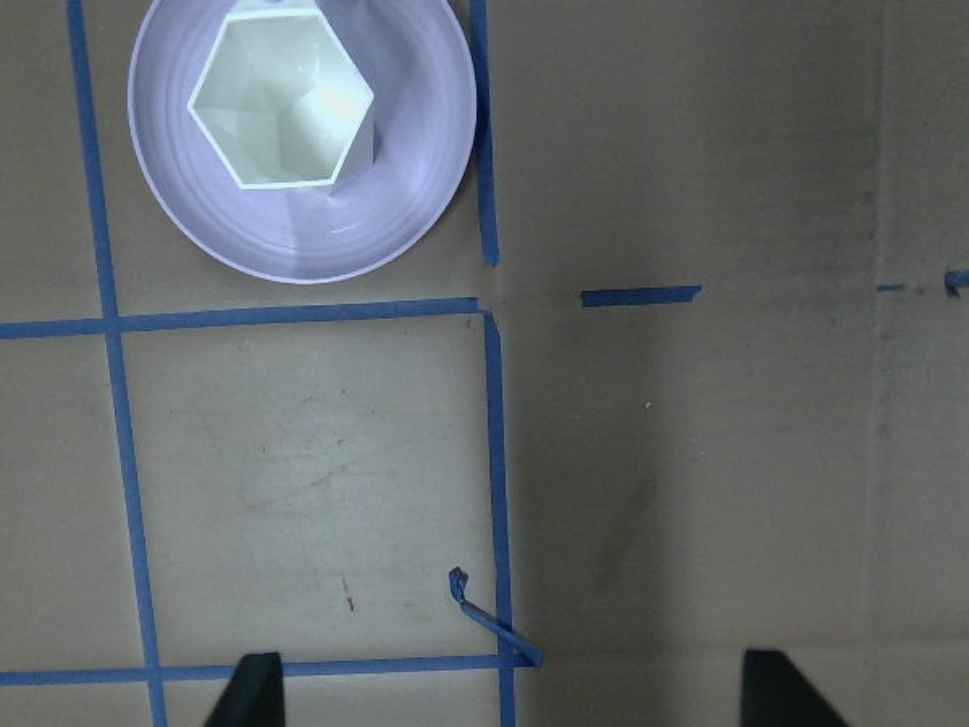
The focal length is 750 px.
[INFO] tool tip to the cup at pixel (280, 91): 14.4 inches
